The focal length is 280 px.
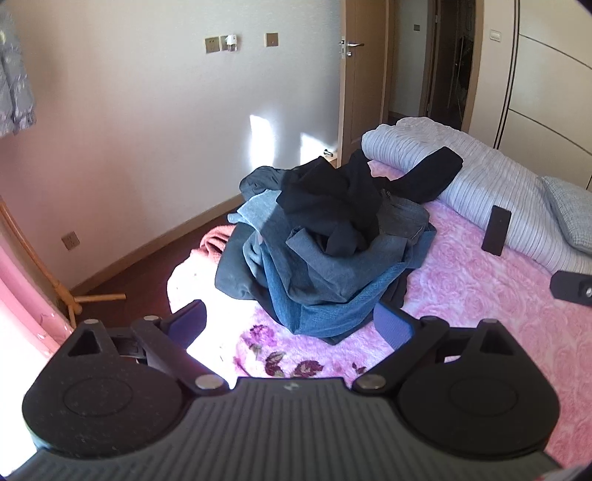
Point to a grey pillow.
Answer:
(570,215)

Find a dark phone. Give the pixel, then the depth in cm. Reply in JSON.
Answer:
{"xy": [498, 229], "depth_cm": 64.6}

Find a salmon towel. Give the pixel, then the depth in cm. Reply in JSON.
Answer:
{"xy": [217, 241], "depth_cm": 59.1}

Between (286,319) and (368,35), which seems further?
(368,35)

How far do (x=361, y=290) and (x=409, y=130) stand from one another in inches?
29.44

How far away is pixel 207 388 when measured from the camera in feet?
0.205

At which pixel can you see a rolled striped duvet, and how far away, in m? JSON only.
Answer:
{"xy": [481, 174], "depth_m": 0.735}

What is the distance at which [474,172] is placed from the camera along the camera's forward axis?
739mm

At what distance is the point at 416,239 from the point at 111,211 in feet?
4.030

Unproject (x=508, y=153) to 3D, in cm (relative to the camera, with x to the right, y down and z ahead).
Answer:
(134.7, -60.0, 125.2)

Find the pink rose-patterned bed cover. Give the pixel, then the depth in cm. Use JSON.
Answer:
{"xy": [481, 296], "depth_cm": 56.8}

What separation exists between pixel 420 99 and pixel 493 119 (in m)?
0.933

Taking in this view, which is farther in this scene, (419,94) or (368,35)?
(419,94)

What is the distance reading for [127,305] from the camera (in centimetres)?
126.7

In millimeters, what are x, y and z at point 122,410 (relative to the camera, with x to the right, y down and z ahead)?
(-40, 37, 48)

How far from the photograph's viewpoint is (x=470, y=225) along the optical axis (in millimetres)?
728

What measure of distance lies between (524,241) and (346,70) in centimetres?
115.2

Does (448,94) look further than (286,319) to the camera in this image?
Yes

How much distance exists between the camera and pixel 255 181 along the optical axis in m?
0.605

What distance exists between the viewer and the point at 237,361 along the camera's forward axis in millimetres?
482

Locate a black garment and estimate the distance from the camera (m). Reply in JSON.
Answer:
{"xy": [333, 200], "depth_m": 0.474}

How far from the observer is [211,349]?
499 mm

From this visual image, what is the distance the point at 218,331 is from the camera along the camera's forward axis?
0.515m
